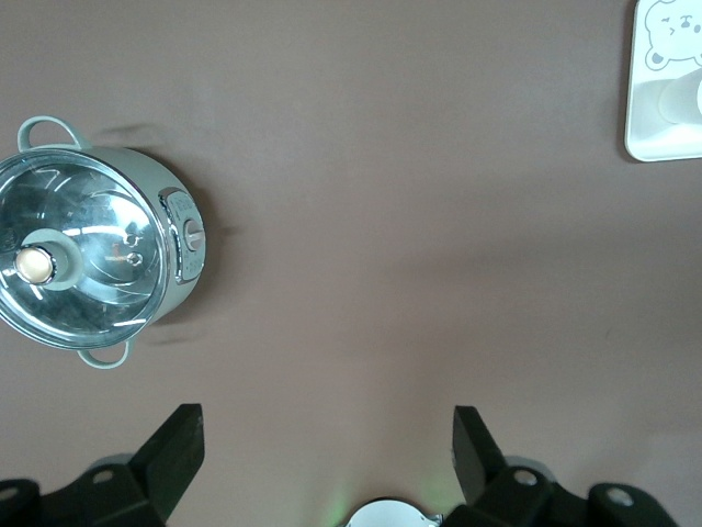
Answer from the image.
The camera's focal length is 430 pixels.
What's the distance from my viewpoint to the spot at 363,47? I'd say 56.0 cm.
Along the viewing direction, how far away is the spot at 684,133? 57.2 cm.
How far does the spot at 410,203 lie from the point of view of this shot? Around 60.8 cm.
Can you tell if the spot at 258,150 is more than 110 cm away from the camera? Nope.
Estimate depth: the spot at 108,103. I'd estimate 58.3 cm.
Estimate depth: the spot at 347,40. That's 55.8 cm.
